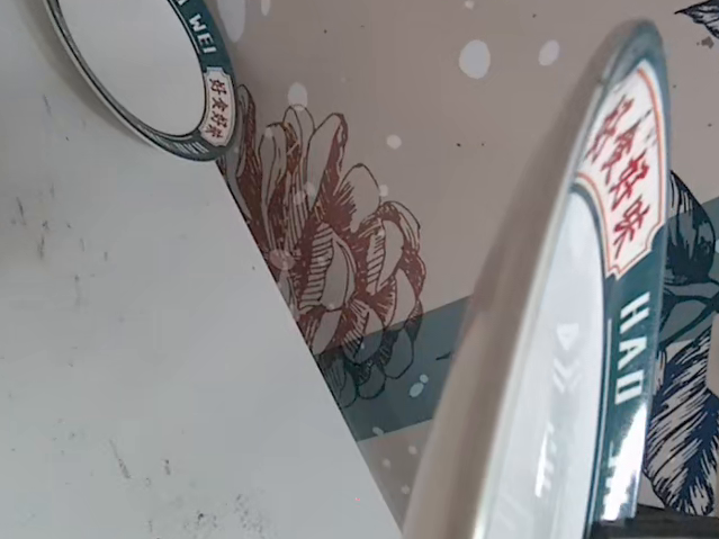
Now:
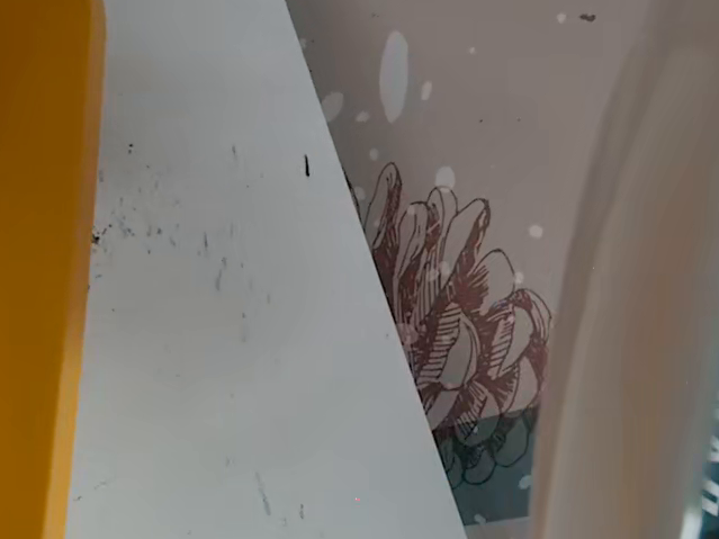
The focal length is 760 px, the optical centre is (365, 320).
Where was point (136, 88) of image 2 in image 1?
out of view
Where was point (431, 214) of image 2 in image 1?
[289, 135]
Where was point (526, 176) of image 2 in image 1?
[377, 85]
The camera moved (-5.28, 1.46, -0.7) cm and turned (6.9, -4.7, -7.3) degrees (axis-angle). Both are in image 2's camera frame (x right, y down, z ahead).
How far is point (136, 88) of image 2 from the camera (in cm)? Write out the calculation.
Match in image 1: out of view, so can't triangulate
Depth ≈ 40.2 cm
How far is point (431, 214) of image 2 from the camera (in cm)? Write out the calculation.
Match in image 1: (289, 135)
Lens distortion: small, but non-square pixels can throw off triangulation
Depth ≈ 63.2 cm
